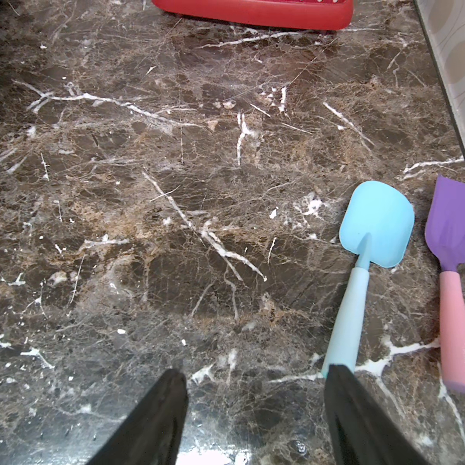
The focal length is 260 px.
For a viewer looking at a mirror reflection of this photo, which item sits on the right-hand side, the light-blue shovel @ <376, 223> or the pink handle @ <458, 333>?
The light-blue shovel.

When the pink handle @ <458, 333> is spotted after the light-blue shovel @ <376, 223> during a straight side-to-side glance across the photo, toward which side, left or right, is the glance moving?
Right.

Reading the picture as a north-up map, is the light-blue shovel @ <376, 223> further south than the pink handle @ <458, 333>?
No.

